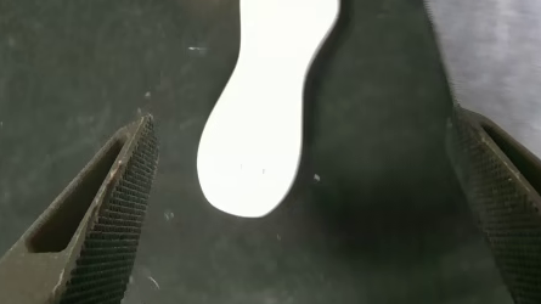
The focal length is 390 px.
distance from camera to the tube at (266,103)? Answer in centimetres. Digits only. 18.0
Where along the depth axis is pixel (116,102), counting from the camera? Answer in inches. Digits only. 8.4
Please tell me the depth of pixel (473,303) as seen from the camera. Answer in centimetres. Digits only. 24.1
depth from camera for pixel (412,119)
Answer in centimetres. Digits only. 21.1
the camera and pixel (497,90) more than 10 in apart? Nope
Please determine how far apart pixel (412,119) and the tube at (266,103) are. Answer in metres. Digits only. 0.085
